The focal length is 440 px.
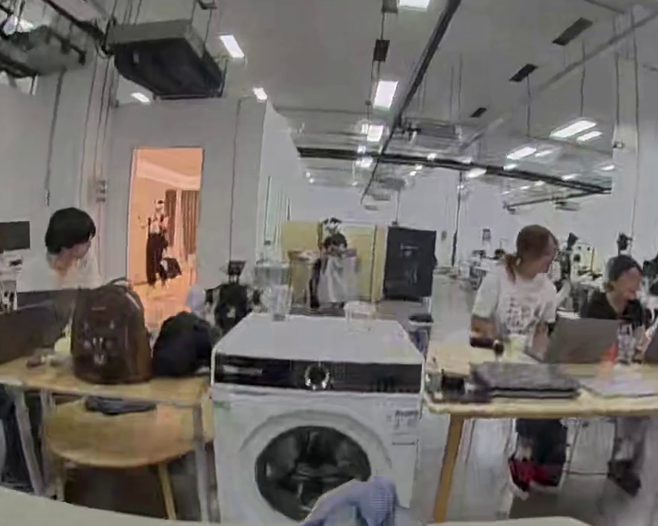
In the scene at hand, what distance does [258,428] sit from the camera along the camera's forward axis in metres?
1.142

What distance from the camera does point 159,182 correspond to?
5.995 m

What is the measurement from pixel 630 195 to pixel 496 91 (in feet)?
12.282

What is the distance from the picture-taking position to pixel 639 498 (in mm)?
1576

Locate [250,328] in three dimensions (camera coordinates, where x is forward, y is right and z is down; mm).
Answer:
(1421, -262, 213)

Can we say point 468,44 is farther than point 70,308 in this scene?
Yes

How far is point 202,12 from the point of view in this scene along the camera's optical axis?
235.45 inches

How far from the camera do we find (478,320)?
2.030 metres

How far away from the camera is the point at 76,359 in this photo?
3.643ft

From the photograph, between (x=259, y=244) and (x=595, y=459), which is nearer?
(x=595, y=459)

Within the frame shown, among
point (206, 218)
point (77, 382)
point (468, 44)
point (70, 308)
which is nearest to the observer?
point (77, 382)

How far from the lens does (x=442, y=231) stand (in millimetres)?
7808

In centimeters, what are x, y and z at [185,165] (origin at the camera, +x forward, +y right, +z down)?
(598.3, -205.0, -141.9)

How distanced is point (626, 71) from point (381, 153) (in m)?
4.364

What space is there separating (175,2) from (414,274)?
5983 mm

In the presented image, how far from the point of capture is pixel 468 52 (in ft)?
23.851

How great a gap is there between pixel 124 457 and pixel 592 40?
7972 millimetres

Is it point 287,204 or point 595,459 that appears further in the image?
point 287,204

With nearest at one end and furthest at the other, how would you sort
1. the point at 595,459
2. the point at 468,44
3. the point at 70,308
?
the point at 70,308
the point at 595,459
the point at 468,44

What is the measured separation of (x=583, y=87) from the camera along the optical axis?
6110 millimetres

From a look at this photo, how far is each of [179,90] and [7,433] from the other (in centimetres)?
528.5

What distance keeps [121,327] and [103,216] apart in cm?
545.8

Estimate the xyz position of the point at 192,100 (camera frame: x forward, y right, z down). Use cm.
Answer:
(587.3, -197.1, -234.5)
